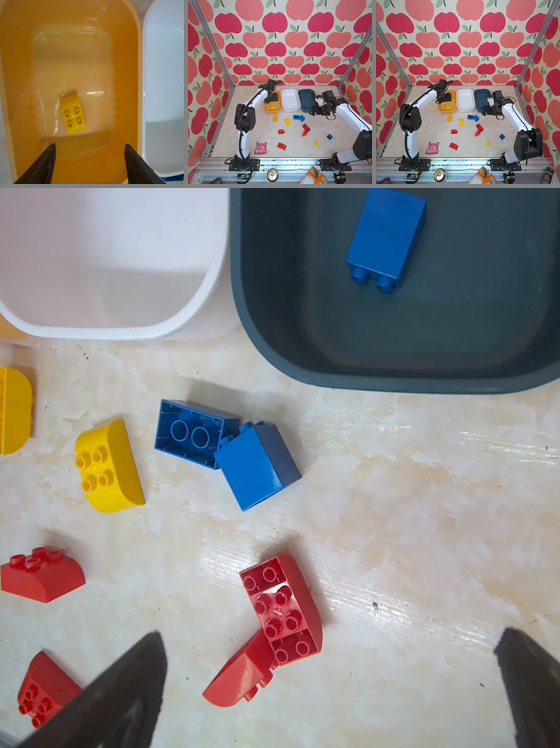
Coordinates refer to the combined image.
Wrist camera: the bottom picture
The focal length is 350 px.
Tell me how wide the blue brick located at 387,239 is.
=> About 1.3 in.
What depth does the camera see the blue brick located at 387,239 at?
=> About 7.2 in.
